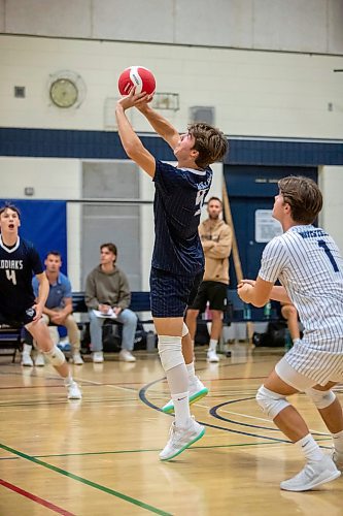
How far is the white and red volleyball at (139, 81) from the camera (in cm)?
593.8
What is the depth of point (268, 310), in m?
15.38
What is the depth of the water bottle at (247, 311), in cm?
1495.3
